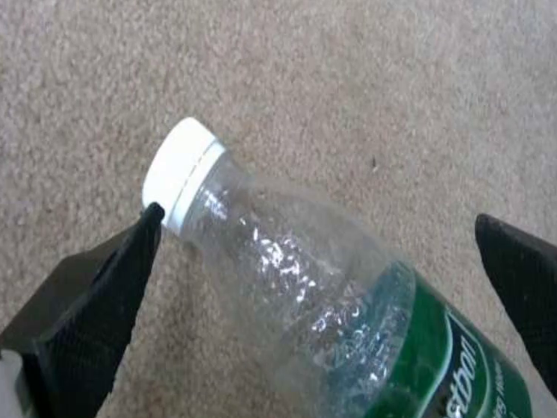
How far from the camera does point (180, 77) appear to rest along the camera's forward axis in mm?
169

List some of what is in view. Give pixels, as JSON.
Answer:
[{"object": "clear bottle", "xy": [351, 319]}]

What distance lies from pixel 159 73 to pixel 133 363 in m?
0.09

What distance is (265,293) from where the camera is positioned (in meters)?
0.12

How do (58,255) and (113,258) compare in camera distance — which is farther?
(58,255)

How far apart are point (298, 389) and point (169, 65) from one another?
11.8cm

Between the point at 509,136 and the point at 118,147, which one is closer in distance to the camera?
the point at 118,147

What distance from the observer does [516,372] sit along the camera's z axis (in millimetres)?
130

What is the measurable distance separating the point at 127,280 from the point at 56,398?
0.03m

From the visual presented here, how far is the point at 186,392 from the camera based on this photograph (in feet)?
0.47

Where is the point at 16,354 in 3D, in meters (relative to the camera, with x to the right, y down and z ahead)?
(-0.050, 0.021, 0.070)

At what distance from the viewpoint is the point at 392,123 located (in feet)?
0.68

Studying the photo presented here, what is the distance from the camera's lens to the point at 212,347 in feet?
0.50

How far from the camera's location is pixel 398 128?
20.8cm

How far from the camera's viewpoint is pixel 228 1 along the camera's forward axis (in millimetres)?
185

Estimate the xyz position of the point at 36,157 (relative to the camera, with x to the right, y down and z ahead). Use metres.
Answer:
(-0.092, -0.014, 0.143)

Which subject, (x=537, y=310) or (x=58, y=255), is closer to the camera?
(x=537, y=310)

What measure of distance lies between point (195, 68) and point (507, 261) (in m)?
0.14
